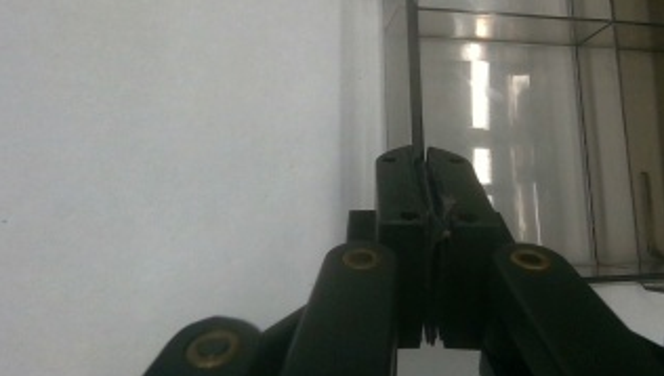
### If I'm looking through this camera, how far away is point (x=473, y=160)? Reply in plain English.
Approximately 13.8 centimeters.

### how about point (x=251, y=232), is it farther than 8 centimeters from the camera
Yes.

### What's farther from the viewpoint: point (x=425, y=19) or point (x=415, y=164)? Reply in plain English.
I'd go with point (x=425, y=19).

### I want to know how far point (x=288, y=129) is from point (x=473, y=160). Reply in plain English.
Looks like 5.7 centimeters.

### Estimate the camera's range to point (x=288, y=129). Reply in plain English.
It's roughly 13.1 centimeters from the lens.

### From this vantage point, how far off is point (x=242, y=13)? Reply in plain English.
Depth: 13.2 centimeters.

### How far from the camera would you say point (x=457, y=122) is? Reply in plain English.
Roughly 13.8 centimeters.

